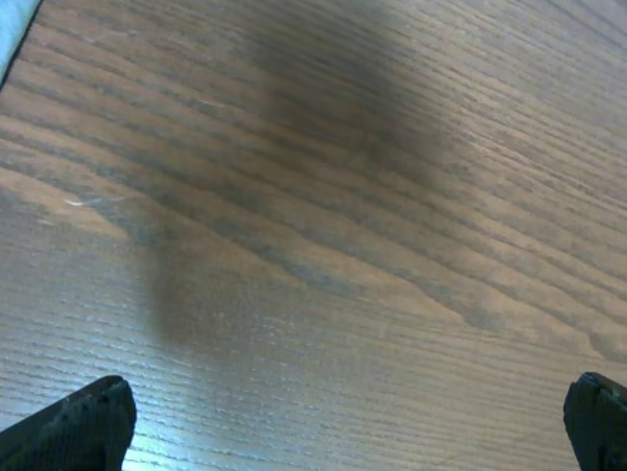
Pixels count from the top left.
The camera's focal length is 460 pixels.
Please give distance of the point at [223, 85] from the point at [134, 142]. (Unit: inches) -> approximately 1.8 inches
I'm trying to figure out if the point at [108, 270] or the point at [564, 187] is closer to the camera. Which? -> the point at [108, 270]
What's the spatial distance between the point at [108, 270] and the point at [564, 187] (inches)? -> approximately 9.3 inches
